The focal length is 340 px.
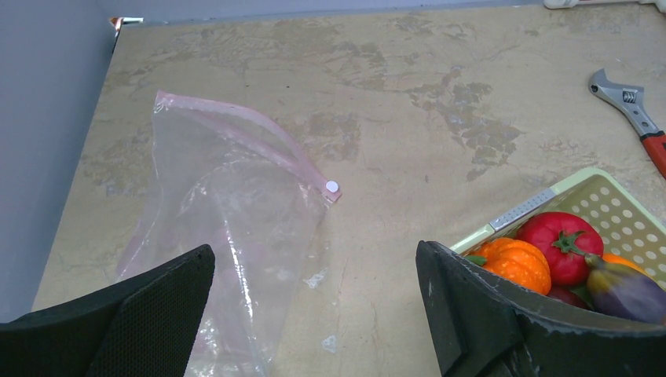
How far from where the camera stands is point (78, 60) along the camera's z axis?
514 millimetres

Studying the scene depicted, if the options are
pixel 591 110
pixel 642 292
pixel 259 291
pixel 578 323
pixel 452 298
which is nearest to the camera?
pixel 578 323

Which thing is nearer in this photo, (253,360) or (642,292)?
(642,292)

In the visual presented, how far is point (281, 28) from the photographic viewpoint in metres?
0.570

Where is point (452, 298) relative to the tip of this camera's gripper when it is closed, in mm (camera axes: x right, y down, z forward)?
(44, 9, -43)

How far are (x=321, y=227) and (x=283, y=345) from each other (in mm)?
138

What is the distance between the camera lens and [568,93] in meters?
0.499

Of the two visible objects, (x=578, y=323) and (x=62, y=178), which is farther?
(x=62, y=178)

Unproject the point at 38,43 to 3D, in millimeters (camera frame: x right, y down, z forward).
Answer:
(-402, -199, 449)

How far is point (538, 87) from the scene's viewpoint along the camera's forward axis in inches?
19.85

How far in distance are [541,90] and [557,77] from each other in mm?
41

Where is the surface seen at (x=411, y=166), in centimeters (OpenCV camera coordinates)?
(9.7, -3.4, 44.9)

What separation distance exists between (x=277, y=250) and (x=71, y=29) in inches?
18.42

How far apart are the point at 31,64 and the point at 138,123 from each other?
13.7cm

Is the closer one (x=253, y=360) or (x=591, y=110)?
(x=253, y=360)

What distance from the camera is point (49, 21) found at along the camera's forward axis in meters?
0.469

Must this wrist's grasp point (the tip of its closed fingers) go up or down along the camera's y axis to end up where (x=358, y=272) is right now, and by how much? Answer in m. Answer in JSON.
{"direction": "down", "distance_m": 0.070}

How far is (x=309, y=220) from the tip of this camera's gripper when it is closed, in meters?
0.272

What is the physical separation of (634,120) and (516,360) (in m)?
0.559

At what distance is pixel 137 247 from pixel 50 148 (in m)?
0.197

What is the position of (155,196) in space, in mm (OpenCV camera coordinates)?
(-238, 7, 436)

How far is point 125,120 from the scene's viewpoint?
49.0 centimetres

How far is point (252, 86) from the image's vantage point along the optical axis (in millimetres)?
514

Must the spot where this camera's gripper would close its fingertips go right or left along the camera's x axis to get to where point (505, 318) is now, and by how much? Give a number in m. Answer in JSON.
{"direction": "right", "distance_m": 0.045}

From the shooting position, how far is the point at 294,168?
1.473 feet

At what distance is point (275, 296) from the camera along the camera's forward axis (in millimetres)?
379

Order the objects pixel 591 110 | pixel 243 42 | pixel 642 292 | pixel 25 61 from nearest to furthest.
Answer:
1. pixel 642 292
2. pixel 25 61
3. pixel 591 110
4. pixel 243 42
